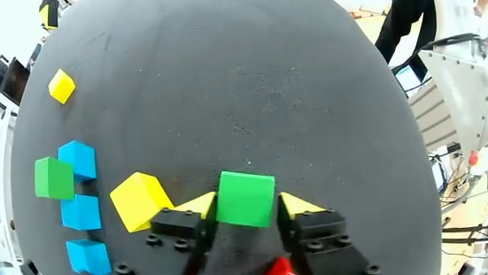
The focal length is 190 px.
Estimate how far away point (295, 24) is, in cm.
18.8
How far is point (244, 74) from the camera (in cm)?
16.3
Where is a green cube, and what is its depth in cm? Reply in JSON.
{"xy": [245, 197], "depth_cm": 9.8}
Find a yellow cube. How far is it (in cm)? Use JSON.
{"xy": [139, 201], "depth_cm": 9.5}
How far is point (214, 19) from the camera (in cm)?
19.3
